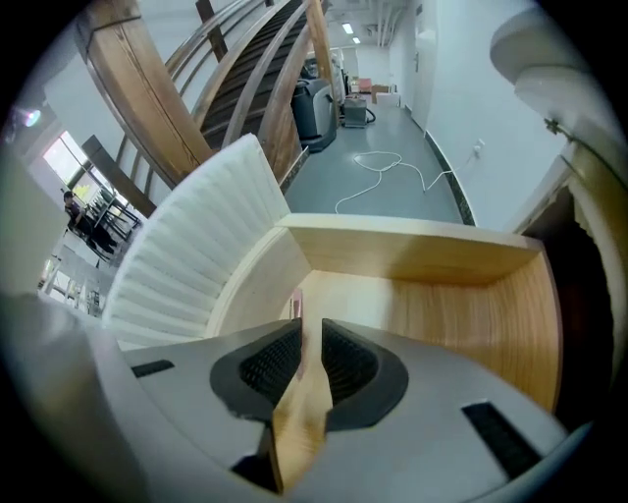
From where the picture was taken, the spot at pixel column 235, row 362 is about 1.8 in away.
In the real scene, the spot at pixel column 271, row 280 and the spot at pixel column 446, row 311 are separated by 9.0 in, point to point.
The spot at pixel column 283, row 282 is more remote from the camera than the spot at pixel column 348, row 357 by 3.7 in.
Comparing how far the spot at pixel column 276, row 265 and the spot at pixel column 270, row 337 are from the camera, the farther is the spot at pixel column 276, row 265.
Measured from the camera, the spot at pixel column 271, row 280 is 6.1 in away.
As far as I can tell, the spot at pixel column 446, row 311 is 5.9 in from the camera.
